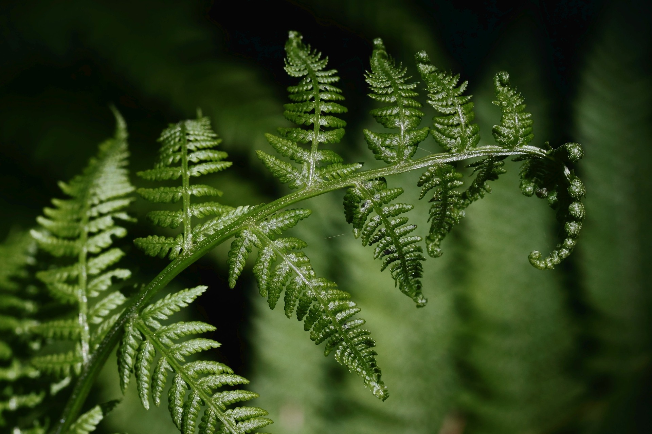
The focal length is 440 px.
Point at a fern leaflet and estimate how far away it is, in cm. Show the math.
Pixel: (88, 251)
Opposite edges: (65, 376), (113, 109)
Size in pixels = √((113 − 65)² + (376 − 109)²) = 271 px
Actual size ≈ 8.5 cm
Depth = focal length × actual size ÷ size in pixels = 440 × 8.5 ÷ 271 = 13.8 cm
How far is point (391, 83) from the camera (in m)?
0.128
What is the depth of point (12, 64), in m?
0.175
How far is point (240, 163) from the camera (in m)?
0.193
